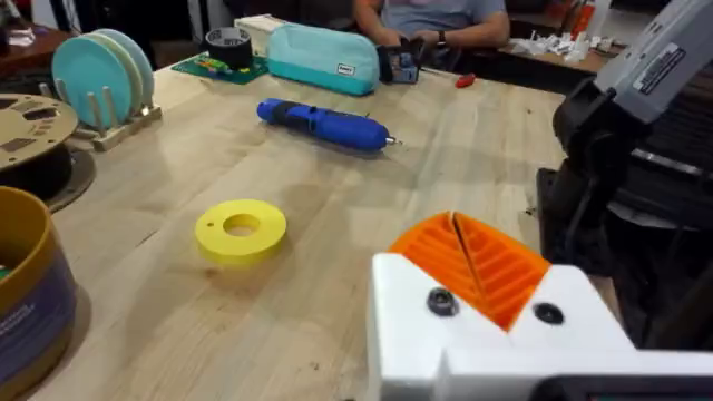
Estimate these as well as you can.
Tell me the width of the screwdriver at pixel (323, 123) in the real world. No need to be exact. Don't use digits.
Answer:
Forty-five millimetres
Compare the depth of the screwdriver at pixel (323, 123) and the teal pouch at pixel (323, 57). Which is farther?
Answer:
The teal pouch
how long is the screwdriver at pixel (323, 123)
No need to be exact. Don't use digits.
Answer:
Two hundred fourteen millimetres
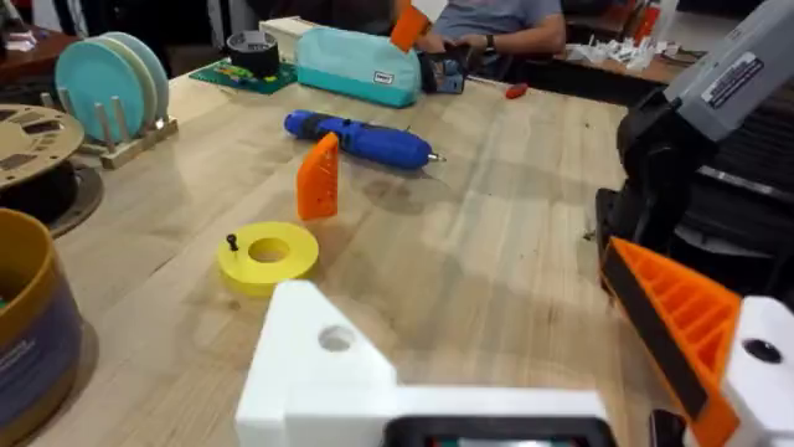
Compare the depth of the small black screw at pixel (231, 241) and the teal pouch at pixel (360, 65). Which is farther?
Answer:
The teal pouch
